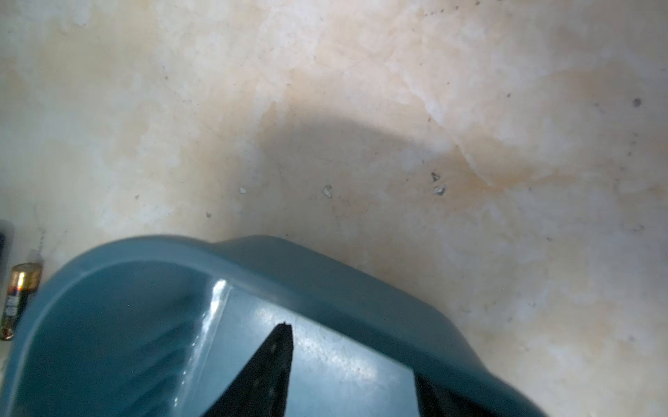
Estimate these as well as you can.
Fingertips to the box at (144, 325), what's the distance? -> 3.3 inches
